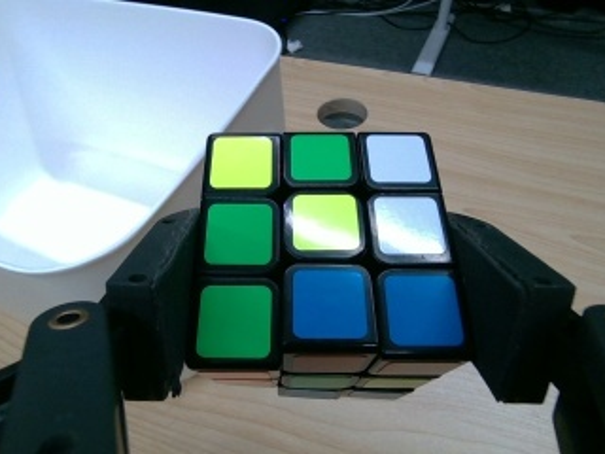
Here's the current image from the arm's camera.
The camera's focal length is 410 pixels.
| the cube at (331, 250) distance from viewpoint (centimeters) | 9.0 |
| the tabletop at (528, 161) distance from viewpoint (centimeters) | 35.5 |
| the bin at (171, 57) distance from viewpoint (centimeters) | 27.3 |
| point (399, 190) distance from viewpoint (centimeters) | 9.7 |
